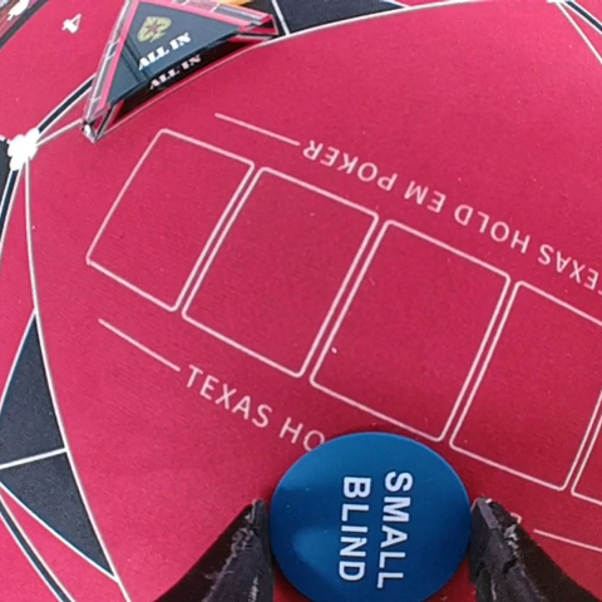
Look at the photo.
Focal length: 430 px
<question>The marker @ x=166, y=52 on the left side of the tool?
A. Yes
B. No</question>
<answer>A. Yes</answer>
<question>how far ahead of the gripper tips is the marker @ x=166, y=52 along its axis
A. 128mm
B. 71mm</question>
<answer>B. 71mm</answer>
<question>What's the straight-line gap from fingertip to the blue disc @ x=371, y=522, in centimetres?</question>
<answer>0.3cm</answer>
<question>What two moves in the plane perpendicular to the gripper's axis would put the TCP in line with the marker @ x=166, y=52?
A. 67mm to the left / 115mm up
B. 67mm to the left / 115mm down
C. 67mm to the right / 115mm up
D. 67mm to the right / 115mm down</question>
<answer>A. 67mm to the left / 115mm up</answer>
